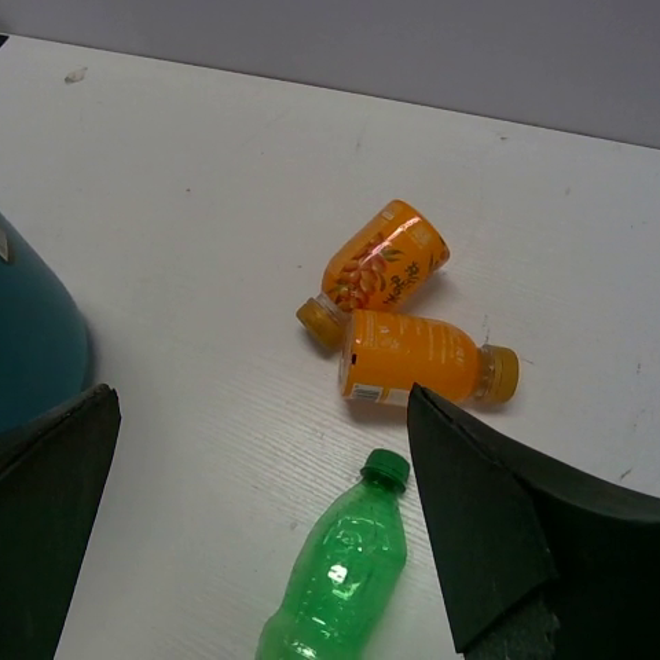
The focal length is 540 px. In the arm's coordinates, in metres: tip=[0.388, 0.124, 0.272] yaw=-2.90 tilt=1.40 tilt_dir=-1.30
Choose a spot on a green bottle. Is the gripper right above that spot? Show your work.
Green bottle: pixel (354, 556)
Going straight down, the gripper lands at: (337, 530)
Offset right in the picture ≈ 0.010 m
Offset up in the picture ≈ -0.015 m
Picture right, in the arm's axes = (cos(yaw), sin(yaw)) = (cos(-2.90), sin(-2.90)) = (-0.971, -0.239)
Picture up, in the arm's axes = (-sin(yaw), cos(yaw)) = (0.239, -0.971)
Move = offset right × picture right + offset up × picture up = 0.010 × (-0.971, -0.239) + (-0.015) × (0.239, -0.971) = (-0.013, 0.012) m
Target = tip + move = (0.388, 0.124) + (-0.013, 0.012) = (0.375, 0.136) m
Distance to move = √((-0.013)² + 0.012²) = 0.018 m
Lined up (within 0.02 m)? 0.018 < 0.02, so yes
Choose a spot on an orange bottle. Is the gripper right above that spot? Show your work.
Orange bottle: pixel (392, 255)
Going straight down, the gripper lands at: (337, 530)
Offset right in the picture ≈ 0.050 m
Offset up in the picture ≈ 0.183 m
Picture right, in the arm's axes = (cos(yaw), sin(yaw)) = (cos(-2.90), sin(-2.90)) = (-0.971, -0.239)
Picture up, in the arm's axes = (-sin(yaw), cos(yaw)) = (0.239, -0.971)
Move = offset right × picture right + offset up × picture up = 0.050 × (-0.971, -0.239) + 0.183 × (0.239, -0.971) = (-0.005, -0.190) m
Target = tip + move = (0.388, 0.124) + (-0.005, -0.190) = (0.383, -0.066) m
Distance to move = √((-0.005)² + (-0.190)²) = 0.190 m
Lined up (within 0.02 m)? 0.190 ≥ 0.02, so no
